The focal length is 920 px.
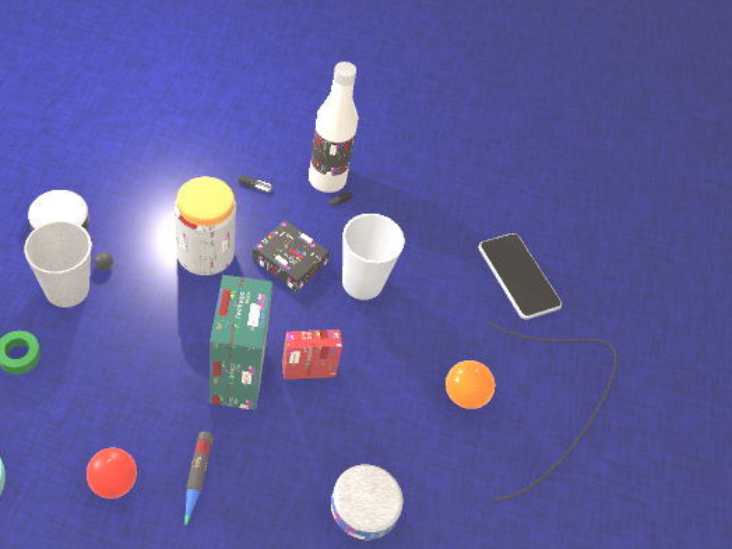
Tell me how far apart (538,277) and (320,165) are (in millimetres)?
363

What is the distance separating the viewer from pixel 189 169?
4.690 feet

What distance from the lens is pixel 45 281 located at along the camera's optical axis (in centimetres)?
119.3

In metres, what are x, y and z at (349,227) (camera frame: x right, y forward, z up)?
(-0.022, 1.279, 0.066)

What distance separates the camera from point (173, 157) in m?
1.440

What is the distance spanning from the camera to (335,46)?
1636 mm

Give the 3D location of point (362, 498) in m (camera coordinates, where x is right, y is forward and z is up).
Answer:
(-0.005, 1.132, -0.270)

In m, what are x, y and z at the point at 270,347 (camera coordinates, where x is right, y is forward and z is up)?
(-0.132, 1.271, -0.100)

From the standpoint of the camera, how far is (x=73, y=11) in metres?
1.599

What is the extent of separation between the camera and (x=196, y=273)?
1.312 meters

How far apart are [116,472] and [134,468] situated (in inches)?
1.10

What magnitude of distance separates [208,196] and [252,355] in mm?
259

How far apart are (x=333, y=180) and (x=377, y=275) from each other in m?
0.216

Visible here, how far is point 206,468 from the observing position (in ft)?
3.765

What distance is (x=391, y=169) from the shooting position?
4.880 feet

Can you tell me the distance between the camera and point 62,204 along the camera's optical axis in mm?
1314
